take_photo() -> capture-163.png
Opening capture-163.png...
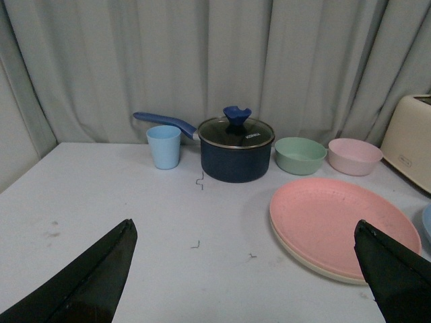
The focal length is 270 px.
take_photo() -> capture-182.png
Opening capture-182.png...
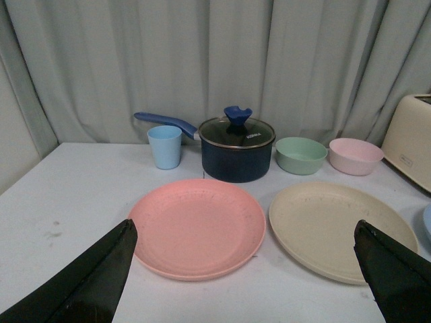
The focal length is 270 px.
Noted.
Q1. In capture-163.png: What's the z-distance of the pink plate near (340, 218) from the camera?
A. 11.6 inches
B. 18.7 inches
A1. B.

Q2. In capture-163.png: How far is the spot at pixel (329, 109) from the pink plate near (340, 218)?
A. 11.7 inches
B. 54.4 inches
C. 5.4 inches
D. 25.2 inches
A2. A.

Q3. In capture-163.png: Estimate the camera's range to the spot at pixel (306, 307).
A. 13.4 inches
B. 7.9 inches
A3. A.

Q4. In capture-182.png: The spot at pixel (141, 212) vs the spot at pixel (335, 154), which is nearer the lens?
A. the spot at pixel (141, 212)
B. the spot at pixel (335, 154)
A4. A.

